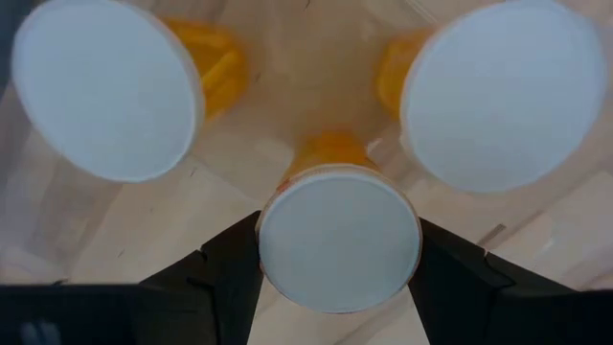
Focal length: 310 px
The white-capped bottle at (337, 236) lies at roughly 2.7 inches from the camera.
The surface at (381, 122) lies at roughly 5.7 inches from the camera.
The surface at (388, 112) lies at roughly 5.6 inches from the camera.
